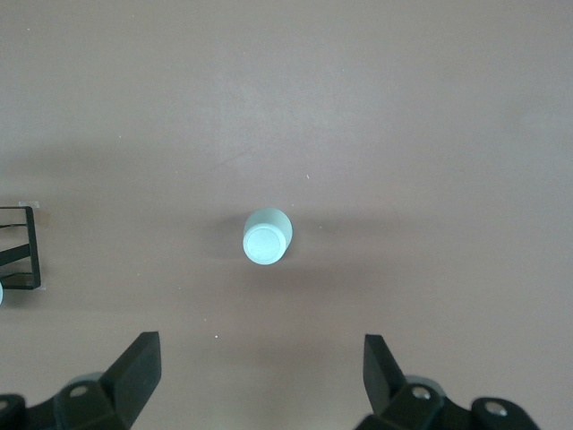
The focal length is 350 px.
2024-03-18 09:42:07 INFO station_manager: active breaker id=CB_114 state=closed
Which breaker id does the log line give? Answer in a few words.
CB_114

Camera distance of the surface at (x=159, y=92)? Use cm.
It's about 50.5 centimetres away.

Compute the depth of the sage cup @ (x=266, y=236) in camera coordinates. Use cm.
I'd say 45.1 centimetres.

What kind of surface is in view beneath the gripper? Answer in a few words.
A plain, smooth greyish surface

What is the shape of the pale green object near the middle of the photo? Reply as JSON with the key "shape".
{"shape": "cylindrical"}

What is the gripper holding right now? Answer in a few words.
Nothing

